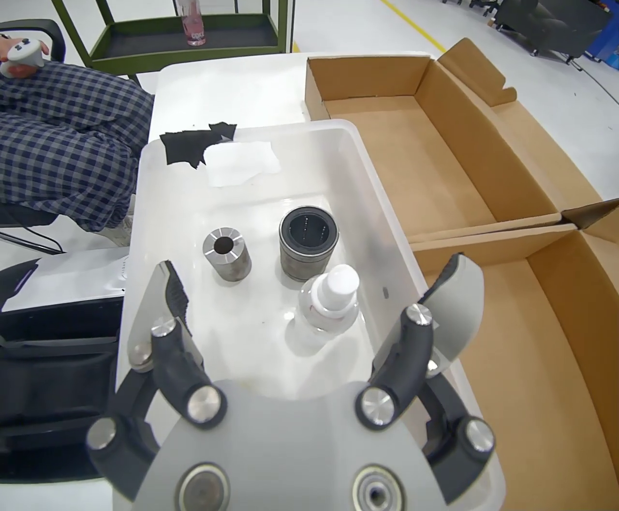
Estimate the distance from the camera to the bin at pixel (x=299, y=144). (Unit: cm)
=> 22.9
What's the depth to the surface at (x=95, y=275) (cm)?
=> 48.9
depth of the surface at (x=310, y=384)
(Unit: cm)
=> 21.0
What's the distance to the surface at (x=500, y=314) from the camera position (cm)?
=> 23.8
